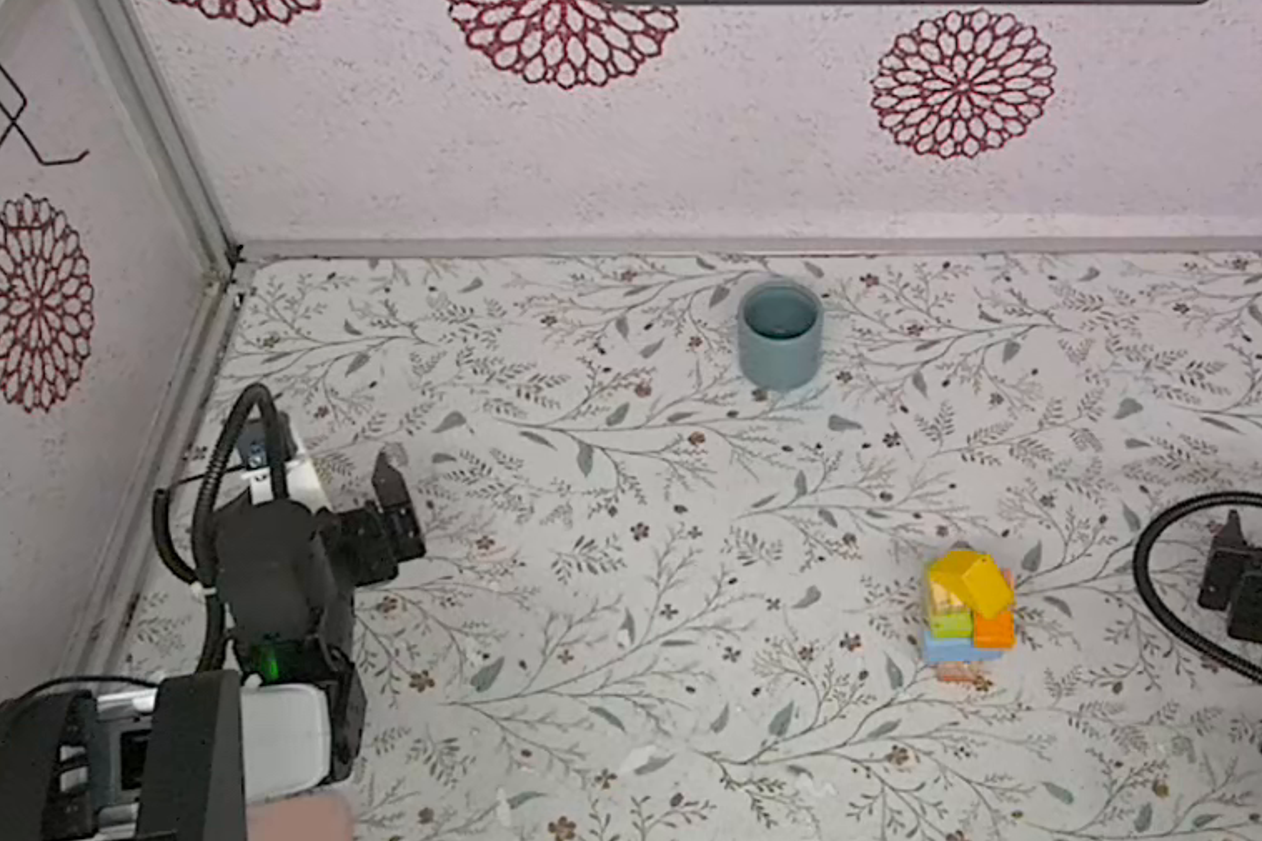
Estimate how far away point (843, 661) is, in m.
0.960
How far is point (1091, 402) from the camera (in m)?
1.123
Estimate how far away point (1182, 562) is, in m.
1.003
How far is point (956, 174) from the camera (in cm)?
123.6
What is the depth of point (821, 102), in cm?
116.2
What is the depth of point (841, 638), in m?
0.972
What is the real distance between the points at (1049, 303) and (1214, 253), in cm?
18.8
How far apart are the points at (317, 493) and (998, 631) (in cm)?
48.5
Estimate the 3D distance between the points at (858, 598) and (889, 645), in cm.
4.6
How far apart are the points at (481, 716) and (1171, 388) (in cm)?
66.7
